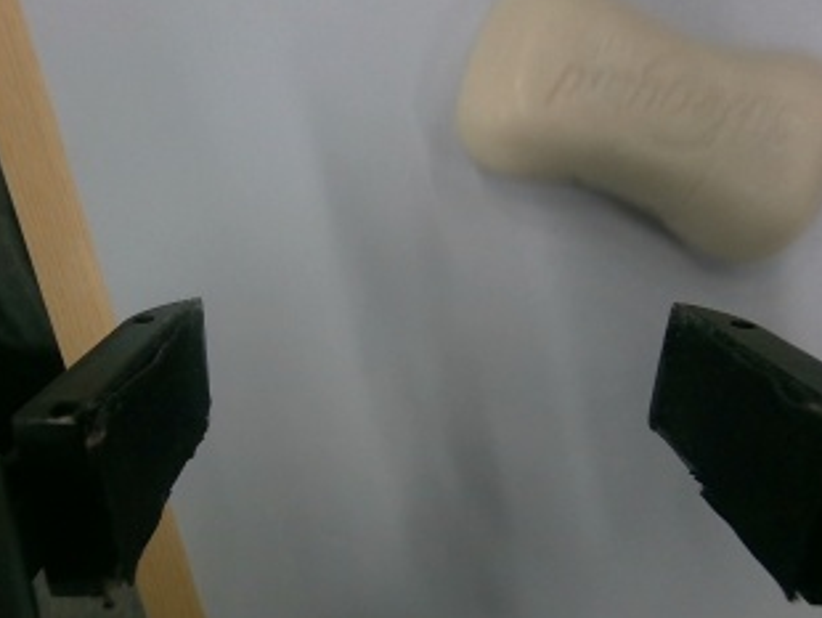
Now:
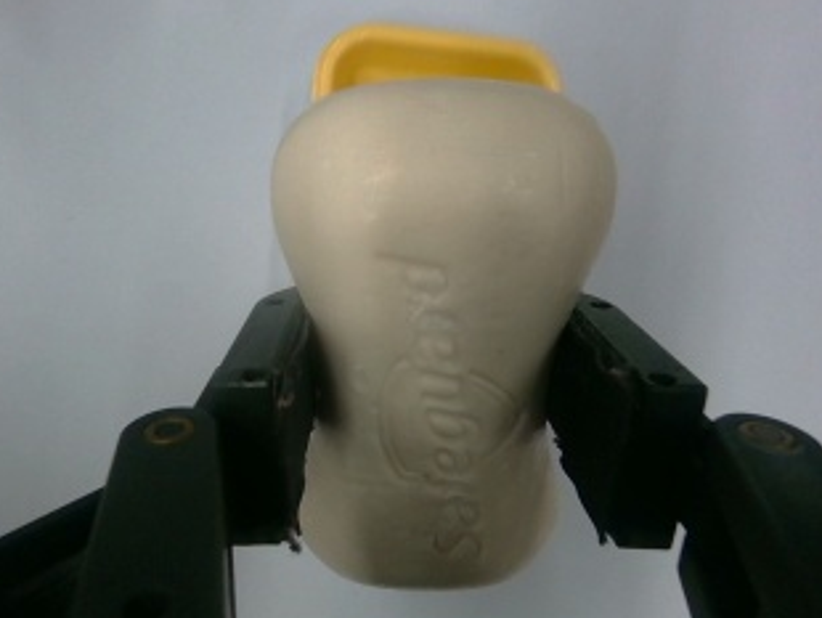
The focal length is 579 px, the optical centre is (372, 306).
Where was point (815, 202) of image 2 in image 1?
out of view
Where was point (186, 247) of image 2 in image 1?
out of view
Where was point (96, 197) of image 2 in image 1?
out of view
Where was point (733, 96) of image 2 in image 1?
out of view
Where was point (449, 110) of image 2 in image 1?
moved
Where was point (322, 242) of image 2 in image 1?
moved
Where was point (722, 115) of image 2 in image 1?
out of view
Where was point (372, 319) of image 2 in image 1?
moved
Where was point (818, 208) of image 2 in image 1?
out of view
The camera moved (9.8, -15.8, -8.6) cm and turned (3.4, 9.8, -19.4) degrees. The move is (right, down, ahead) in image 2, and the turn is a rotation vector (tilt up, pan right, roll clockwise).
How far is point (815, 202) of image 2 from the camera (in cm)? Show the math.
In image 1: out of view, so can't triangulate
Depth: about 26.3 cm
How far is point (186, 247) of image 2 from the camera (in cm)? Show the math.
In image 1: out of view, so can't triangulate
Depth: about 24.5 cm
